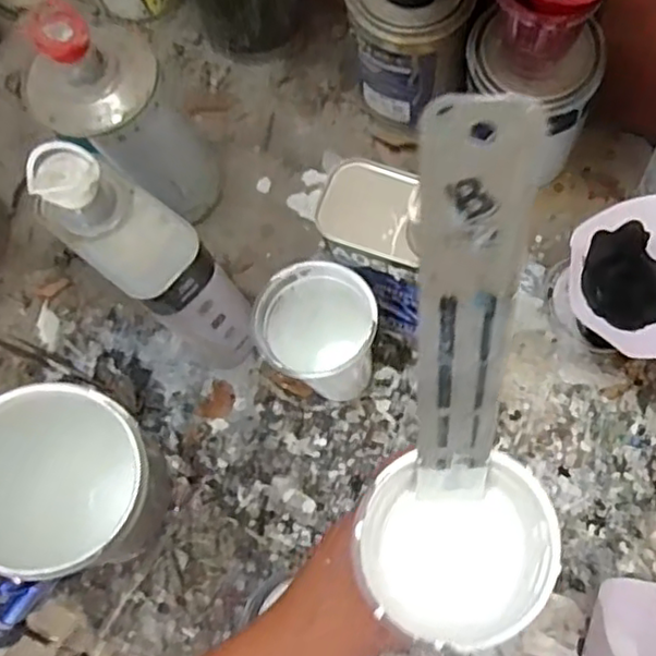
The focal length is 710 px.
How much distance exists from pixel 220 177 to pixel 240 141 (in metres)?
0.041

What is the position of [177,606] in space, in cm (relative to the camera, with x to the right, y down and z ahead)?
(-12.0, 23.0, 58.7)

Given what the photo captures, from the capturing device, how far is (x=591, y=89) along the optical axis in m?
0.534

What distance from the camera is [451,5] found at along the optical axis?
0.569 m

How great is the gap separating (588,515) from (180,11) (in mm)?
624

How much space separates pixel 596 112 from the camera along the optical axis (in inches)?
25.22

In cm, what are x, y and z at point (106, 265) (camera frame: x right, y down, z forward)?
(-14.1, -3.9, 49.3)

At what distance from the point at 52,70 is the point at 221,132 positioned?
0.194 meters

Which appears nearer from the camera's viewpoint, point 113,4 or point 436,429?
point 436,429

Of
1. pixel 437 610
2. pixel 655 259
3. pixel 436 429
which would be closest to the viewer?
pixel 436 429

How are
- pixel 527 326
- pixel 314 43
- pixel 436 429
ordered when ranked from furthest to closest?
1. pixel 314 43
2. pixel 527 326
3. pixel 436 429

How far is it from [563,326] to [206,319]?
301mm

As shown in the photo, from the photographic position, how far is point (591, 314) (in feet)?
1.682

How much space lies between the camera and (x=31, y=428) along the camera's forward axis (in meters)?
0.422

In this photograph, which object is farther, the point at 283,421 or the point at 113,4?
the point at 113,4

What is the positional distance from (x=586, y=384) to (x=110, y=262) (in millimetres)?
385

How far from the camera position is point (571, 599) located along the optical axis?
1.707 ft

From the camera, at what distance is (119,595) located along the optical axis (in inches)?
23.41

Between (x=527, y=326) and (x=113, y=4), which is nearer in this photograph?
(x=527, y=326)

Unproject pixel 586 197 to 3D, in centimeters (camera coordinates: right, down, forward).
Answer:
(24.5, -12.1, 64.4)

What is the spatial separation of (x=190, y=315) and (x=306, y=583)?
23.2 centimetres

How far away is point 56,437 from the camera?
44.3 cm

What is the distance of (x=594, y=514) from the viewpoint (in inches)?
21.65
